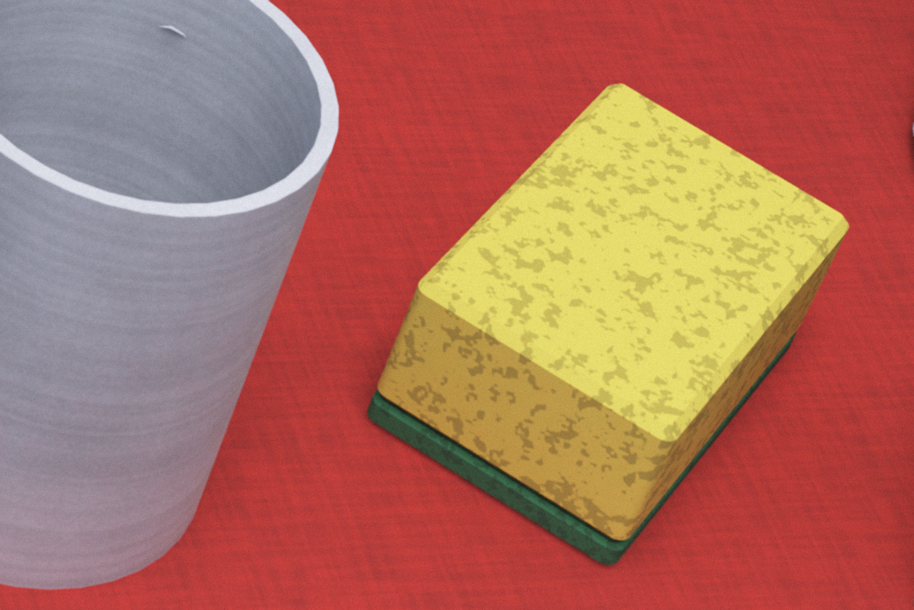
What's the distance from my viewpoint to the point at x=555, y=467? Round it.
Roughly 76 centimetres.
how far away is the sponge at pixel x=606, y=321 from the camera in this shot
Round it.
Looks like 76 centimetres.
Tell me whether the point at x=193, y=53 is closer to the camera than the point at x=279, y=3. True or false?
true
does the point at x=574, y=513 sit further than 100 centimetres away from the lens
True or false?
false
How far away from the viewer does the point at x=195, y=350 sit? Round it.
I'd say 69 centimetres.
